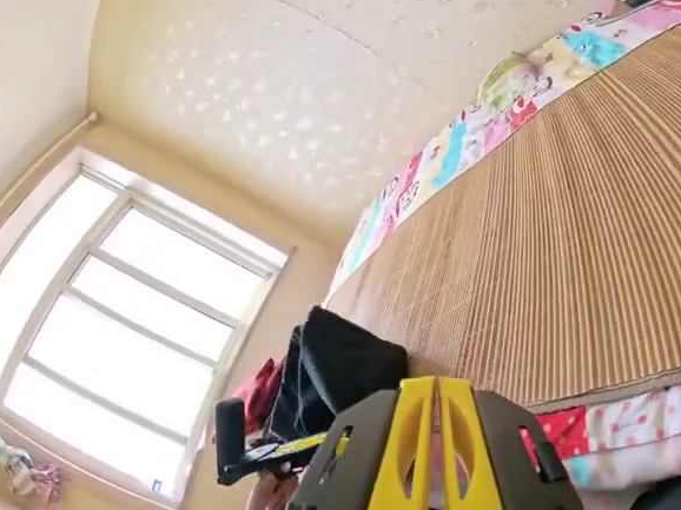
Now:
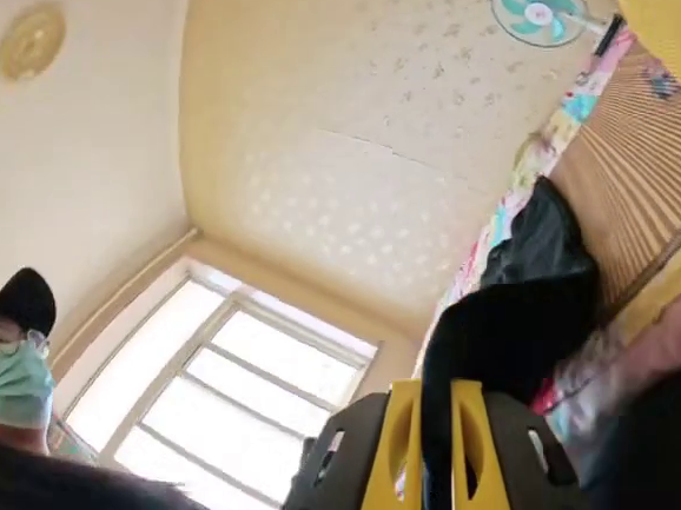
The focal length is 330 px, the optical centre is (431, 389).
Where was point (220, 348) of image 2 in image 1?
[111, 255]
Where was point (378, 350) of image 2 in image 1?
[289, 258]
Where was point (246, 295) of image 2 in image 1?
[143, 190]
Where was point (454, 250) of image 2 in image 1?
[391, 156]
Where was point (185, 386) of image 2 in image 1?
[71, 305]
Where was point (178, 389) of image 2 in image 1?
[63, 309]
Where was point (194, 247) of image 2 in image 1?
[90, 135]
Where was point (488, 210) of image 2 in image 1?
[441, 120]
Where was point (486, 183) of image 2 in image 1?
[446, 91]
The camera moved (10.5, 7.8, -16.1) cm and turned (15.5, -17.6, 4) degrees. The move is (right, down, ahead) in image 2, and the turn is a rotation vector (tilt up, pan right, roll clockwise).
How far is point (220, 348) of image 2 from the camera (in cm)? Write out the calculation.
In image 1: (111, 255)
Lens distortion: too large to triangulate
Depth ≈ 253.3 cm
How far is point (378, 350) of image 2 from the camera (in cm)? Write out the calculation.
In image 1: (289, 258)
Lens distortion: too large to triangulate
Depth ≈ 279.0 cm
